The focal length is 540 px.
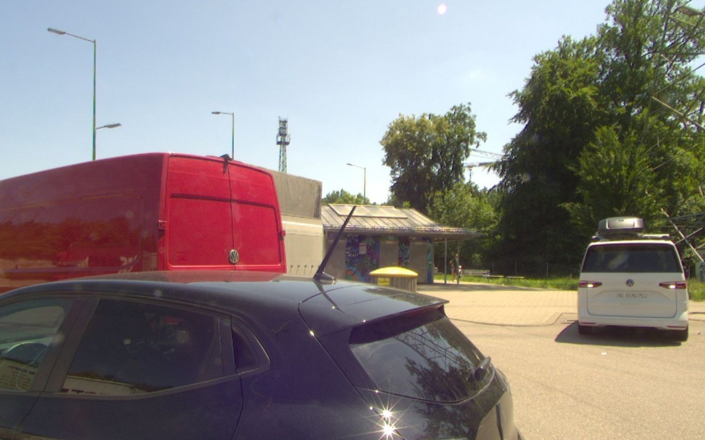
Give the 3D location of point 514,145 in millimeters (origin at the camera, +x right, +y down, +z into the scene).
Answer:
(15717, -6875, 53975)

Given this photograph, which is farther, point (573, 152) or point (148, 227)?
point (573, 152)

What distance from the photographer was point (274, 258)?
19.8 ft

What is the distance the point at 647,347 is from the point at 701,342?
1.51 m

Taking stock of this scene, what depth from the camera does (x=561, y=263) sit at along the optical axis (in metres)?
51.0

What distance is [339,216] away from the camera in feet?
99.2

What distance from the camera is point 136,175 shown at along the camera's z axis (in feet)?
16.7

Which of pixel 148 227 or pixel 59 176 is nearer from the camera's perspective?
pixel 148 227

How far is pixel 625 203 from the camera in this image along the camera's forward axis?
3185 cm

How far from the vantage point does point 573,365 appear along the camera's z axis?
7.87 m

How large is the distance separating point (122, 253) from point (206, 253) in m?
0.79

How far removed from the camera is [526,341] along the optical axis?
10.3m

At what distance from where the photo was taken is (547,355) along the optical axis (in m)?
8.83

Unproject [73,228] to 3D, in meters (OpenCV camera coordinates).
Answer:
(-2.94, 0.09, 5.52)

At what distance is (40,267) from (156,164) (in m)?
2.09

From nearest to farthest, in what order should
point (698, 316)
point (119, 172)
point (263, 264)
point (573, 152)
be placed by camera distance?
point (119, 172)
point (263, 264)
point (698, 316)
point (573, 152)

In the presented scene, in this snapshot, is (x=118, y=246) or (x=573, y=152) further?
(x=573, y=152)

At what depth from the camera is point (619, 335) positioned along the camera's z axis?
36.9 feet

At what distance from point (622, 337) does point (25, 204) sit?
10683 mm

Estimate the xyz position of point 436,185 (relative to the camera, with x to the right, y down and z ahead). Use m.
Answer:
(9.77, -3.84, 64.24)

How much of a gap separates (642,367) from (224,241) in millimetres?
6145

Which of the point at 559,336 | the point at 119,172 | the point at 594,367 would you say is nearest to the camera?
the point at 119,172

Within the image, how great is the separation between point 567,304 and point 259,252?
50.8 ft
